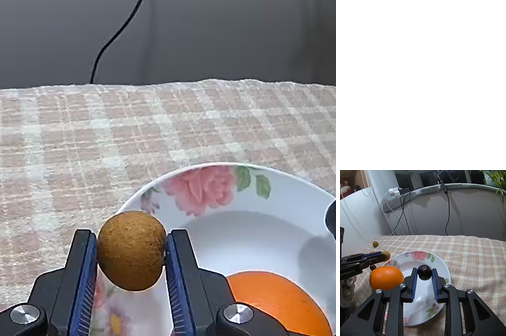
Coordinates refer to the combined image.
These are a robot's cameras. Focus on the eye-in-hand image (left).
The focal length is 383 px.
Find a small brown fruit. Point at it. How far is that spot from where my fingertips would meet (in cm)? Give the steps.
Where the fingertips would meet: pixel (129, 242), depth ≈ 13.1 cm
Small brown fruit: pixel (131, 250), depth ≈ 11.7 cm
Forward = object depth - fingertip depth = 11.7 - 13.1 = -1.4 cm
Right of the fingertips ≈ 0.1 cm
Down from the fingertips ≈ -0.1 cm
Total distance = √(forward² + right² + down²) = √((-1.4)² + 0.1² + (-0.1)²) = 1.4 cm
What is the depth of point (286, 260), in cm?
20.0
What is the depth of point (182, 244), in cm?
11.1
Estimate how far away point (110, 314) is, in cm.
14.1
